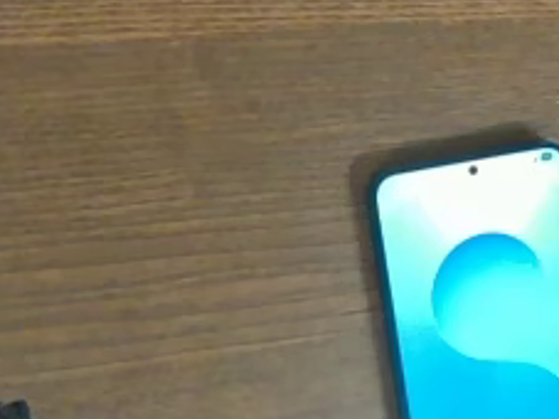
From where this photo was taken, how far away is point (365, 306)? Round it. The camera's distance to point (365, 306) comes out to 28 centimeters.
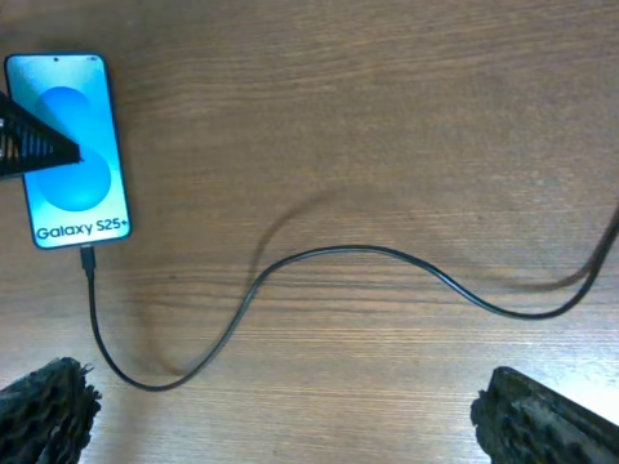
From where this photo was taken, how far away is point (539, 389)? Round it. The camera's distance to point (539, 389) comes out to 8 centimeters.
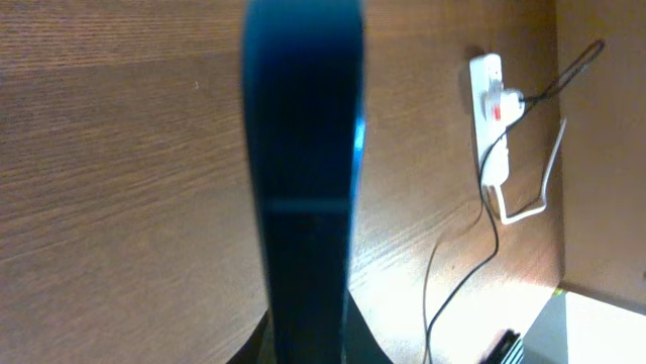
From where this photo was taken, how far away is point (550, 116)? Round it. The camera's distance to point (550, 116) comes out to 75 centimeters.
